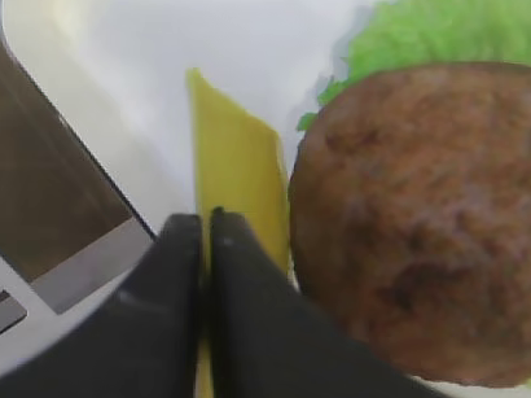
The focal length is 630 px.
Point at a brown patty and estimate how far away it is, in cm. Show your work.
Pixel: (455, 186)
Edges: (453, 64), (453, 380)
Apparent size = 380 - 64 = 316 px
Physical size: about 8.5 cm
Depth = focal length * physical size / apparent size = 630 * 8.5 / 316 = 16.9 cm
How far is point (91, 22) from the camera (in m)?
0.29
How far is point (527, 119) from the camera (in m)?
0.16
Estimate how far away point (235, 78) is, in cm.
24.9
